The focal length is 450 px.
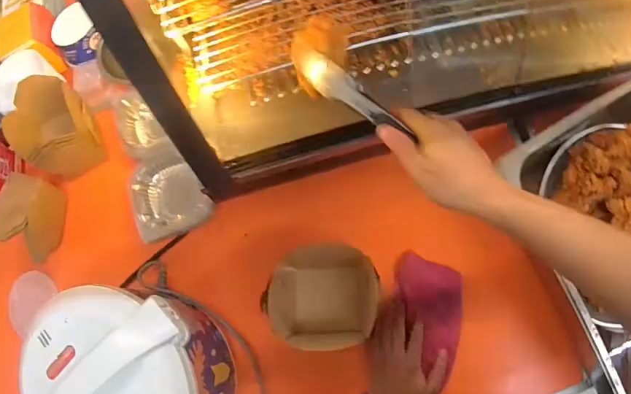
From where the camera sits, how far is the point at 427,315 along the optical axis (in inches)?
23.76

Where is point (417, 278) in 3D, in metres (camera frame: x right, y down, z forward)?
(0.146, 0.116, 0.627)

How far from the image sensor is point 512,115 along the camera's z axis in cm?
66.6

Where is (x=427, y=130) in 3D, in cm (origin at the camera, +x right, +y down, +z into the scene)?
(10.5, -6.3, 40.9)

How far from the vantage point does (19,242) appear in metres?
0.736

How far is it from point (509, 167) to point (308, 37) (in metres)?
0.286

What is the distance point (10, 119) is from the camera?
58.3 centimetres

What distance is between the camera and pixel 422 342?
1.945ft

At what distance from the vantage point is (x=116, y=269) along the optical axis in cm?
72.9

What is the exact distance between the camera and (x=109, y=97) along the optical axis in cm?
74.8

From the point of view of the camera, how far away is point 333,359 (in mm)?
631

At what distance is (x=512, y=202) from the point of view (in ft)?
1.109

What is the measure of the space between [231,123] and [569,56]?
0.498m

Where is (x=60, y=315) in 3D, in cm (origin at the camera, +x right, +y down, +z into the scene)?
(-30.0, 13.7, 45.1)
